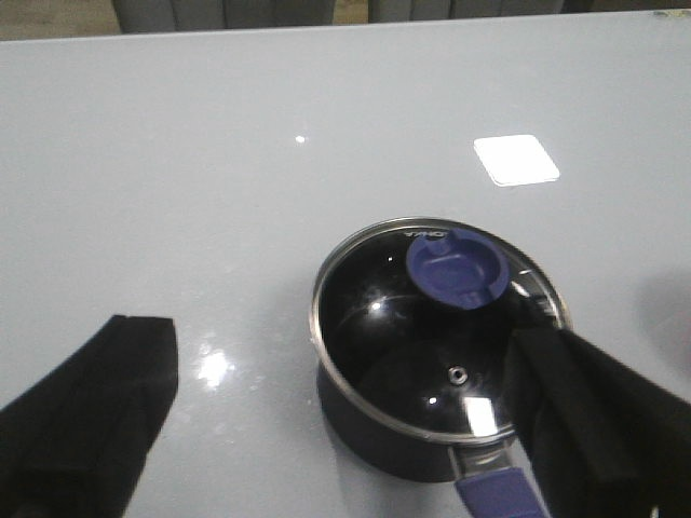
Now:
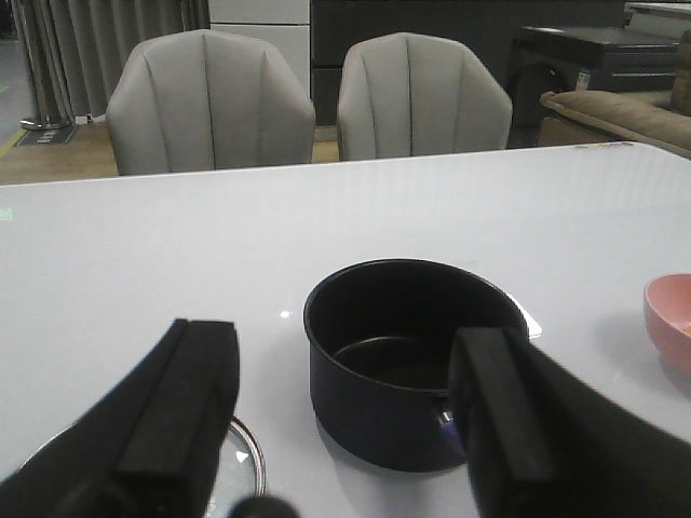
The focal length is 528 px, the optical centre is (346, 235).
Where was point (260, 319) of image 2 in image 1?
[267, 259]
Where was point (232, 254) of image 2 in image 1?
[238, 161]
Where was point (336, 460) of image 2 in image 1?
[339, 452]
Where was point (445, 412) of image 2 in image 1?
[462, 459]
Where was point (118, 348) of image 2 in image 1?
[111, 287]
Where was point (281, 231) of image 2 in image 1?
[295, 130]
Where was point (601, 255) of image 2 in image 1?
[664, 186]
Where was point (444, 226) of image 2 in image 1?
[485, 132]
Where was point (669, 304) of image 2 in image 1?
out of view
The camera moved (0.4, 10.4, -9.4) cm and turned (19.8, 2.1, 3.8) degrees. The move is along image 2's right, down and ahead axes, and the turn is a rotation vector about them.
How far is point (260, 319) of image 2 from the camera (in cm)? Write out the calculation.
In image 1: (267, 259)
Lens distortion: small
Corrected for the turn = (267, 259) rotated by (-19.8, -2.1, -3.8) degrees = (248, 460)
Parallax in y = 460 - 319 = 141 px
Pixels from centre = 460 - 235 = 225 px
Depth = (focal length * move down - pixels from centre * move ahead) / parallax = (528 * 10.4 - 225 * (-9.4)) / 141 = (5491.2 - (-2115)) / 141 = 7606.2 / 141 = 53.9 cm
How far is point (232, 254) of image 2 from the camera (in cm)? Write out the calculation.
In image 1: (238, 161)
Lens distortion: small
Corrected for the turn = (238, 161) rotated by (-19.8, -2.1, -3.8) degrees = (217, 354)
Parallax in y = 354 - 254 = 100 px
Pixels from centre = 354 - 235 = 119 px
Depth = (focal length * move down - pixels from centre * move ahead) / parallax = (528 * 10.4 - 119 * (-9.4)) / 100 = (5491.2 - (-1118.6)) / 100 = 6609.8 / 100 = 66.1 cm
